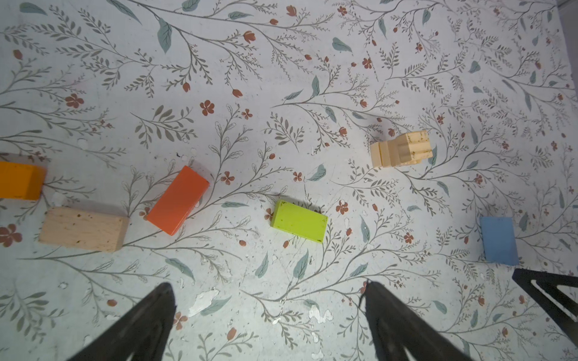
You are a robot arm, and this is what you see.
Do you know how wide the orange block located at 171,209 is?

My estimate is 1.2 inches.

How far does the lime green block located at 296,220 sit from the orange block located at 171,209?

Looks like 5.0 inches.

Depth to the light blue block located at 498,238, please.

That's 11.3 inches.

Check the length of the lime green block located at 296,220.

Estimated 2.5 inches.

